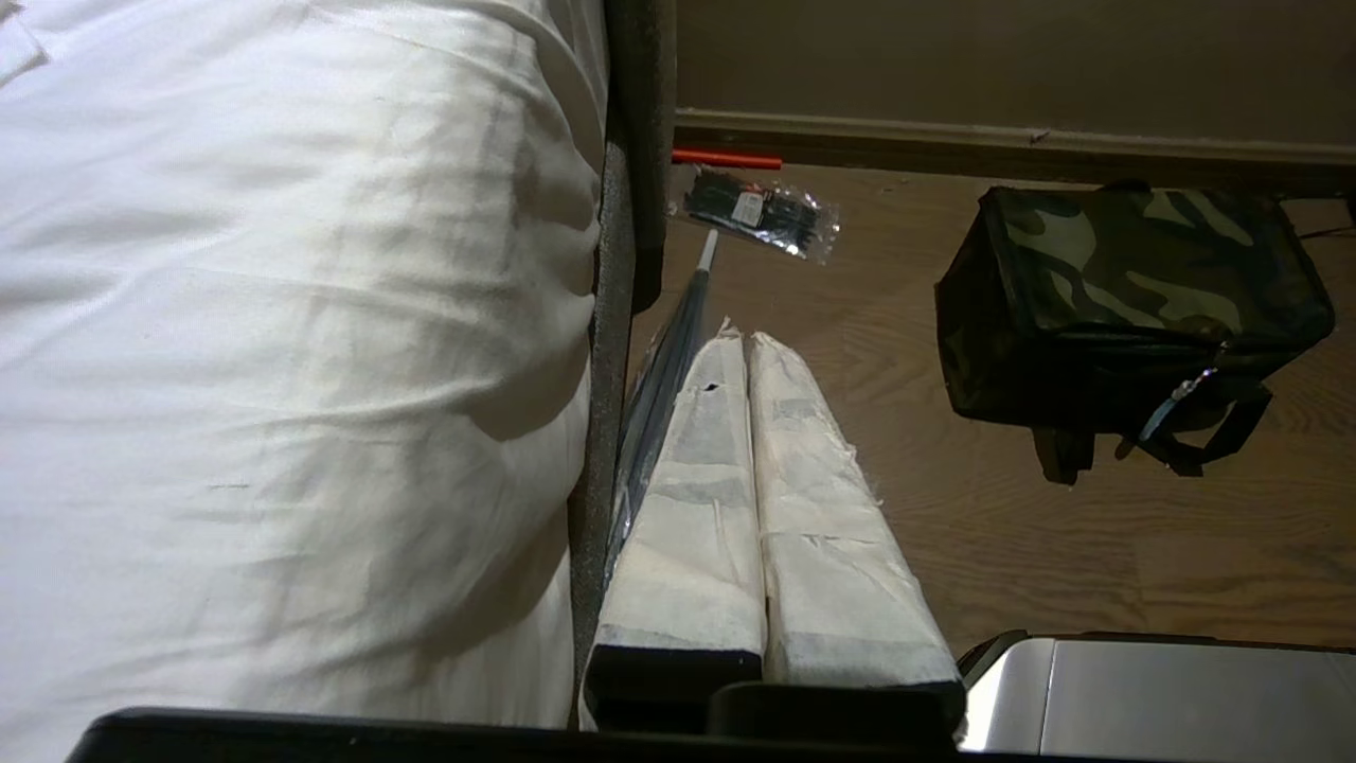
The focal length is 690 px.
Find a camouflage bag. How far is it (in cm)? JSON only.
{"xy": [1134, 297], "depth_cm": 66.9}
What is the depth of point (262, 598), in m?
0.177
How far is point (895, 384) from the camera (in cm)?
83.0
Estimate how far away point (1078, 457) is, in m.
0.777
